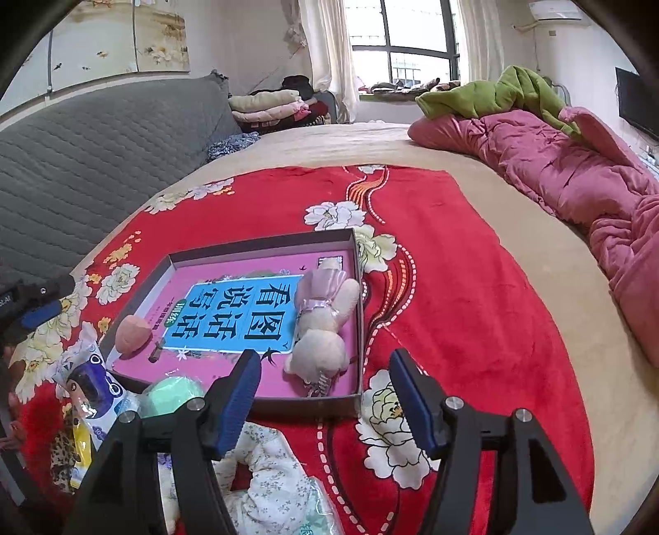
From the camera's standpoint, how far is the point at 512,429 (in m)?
0.056

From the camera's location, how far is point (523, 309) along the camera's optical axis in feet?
0.712

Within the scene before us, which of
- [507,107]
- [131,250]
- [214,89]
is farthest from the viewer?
[214,89]

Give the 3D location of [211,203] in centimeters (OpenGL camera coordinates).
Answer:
(-26.8, 19.8, -52.1)

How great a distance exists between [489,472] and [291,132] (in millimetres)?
1702

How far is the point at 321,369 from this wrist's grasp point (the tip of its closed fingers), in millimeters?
39

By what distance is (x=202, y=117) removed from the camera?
105.9 centimetres

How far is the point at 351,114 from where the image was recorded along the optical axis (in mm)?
2024

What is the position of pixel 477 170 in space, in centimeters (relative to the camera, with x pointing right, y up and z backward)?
(45.0, 35.1, -59.7)

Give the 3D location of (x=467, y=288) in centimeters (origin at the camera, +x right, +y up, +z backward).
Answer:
(15.7, -0.1, -25.3)

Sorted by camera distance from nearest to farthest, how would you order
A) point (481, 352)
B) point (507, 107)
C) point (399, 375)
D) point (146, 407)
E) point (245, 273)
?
1. point (399, 375)
2. point (146, 407)
3. point (481, 352)
4. point (245, 273)
5. point (507, 107)

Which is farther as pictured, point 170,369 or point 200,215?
point 200,215

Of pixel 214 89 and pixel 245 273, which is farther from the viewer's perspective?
pixel 214 89

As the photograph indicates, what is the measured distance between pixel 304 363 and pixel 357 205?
1.086ft

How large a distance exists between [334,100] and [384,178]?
218.0cm

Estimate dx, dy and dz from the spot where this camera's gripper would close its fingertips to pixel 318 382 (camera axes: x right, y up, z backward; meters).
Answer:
(-0.007, -0.027, -0.034)

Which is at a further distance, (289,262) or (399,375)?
(289,262)

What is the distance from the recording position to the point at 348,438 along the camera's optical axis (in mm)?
158

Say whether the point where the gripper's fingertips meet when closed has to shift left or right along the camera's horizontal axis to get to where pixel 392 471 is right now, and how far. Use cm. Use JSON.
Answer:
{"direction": "right", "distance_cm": 4.3}

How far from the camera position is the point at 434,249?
0.312 meters

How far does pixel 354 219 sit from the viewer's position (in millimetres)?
390

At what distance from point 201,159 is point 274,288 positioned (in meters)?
1.197

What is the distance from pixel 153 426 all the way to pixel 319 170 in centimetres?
58.9

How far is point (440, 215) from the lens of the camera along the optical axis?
378 millimetres

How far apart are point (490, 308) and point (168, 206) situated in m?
0.731

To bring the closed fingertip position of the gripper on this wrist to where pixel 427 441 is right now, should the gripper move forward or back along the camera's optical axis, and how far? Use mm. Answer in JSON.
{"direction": "back", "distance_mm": 66}

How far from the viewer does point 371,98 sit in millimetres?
2085
